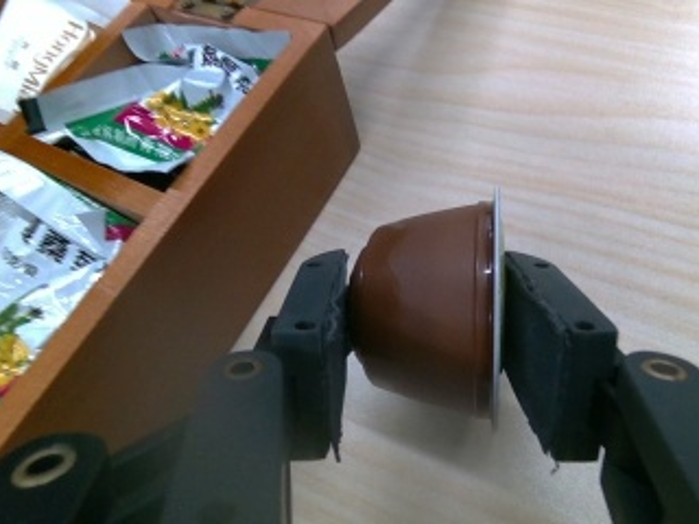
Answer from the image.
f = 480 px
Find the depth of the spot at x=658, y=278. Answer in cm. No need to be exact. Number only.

13

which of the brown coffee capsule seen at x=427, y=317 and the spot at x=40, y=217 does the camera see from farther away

spot at x=40, y=217

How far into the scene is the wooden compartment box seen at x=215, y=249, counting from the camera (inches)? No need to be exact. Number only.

5

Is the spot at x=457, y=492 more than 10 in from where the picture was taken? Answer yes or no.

No

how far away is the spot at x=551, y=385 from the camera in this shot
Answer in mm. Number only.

72

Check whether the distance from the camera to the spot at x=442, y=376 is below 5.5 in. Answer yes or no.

Yes

